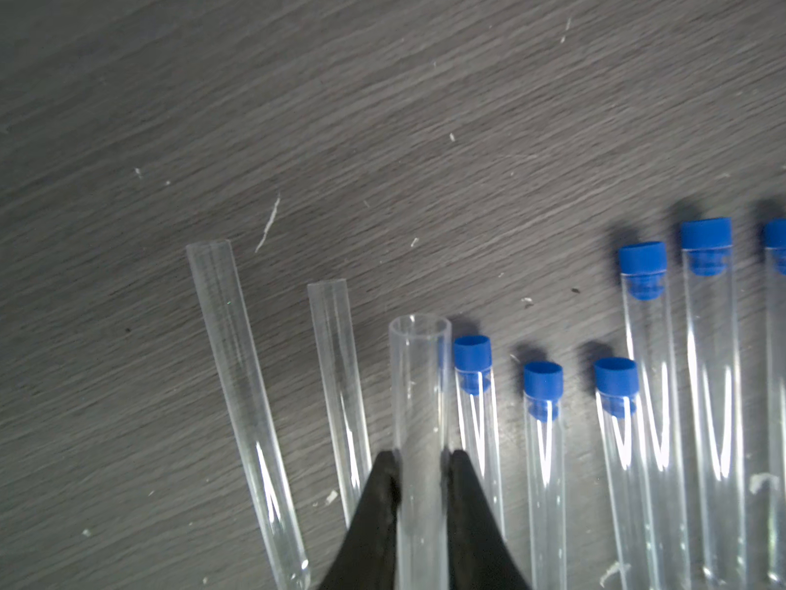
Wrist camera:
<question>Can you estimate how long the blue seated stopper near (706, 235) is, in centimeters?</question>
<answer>I make the blue seated stopper near (706, 235) about 2.1 centimeters.</answer>
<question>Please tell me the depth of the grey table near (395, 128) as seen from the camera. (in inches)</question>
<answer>Roughly 5.3 inches.</answer>
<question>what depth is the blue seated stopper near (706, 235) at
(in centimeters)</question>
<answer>The camera is 12.7 centimeters from the blue seated stopper near (706, 235).</answer>
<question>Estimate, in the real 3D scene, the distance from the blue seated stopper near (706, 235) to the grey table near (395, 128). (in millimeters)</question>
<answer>Around 128 millimeters.</answer>
